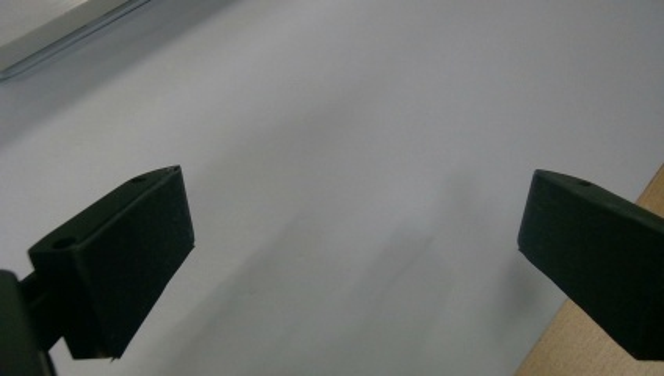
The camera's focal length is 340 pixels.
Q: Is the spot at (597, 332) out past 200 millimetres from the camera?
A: No
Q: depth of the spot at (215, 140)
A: ~150 millimetres
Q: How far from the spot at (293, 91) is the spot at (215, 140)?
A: ~43 millimetres
